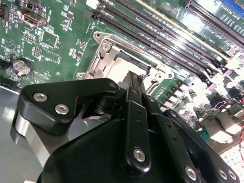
distance the spot at pixel (20, 12) and the cpu cover located at (108, 57)
Tell me briefly. Straight line: 0.092 meters.
What distance is the spot at pixel (174, 23) from the camera at? Tell me briefly. Roughly 0.145 meters.
between the spot at pixel (56, 169) and the cpu cover located at (108, 57) which is further from camera
Tell me briefly. The cpu cover located at (108, 57) is further away.
For this image, determine the depth of the spot at pixel (65, 34). Tell me briefly. Approximately 0.160 meters.
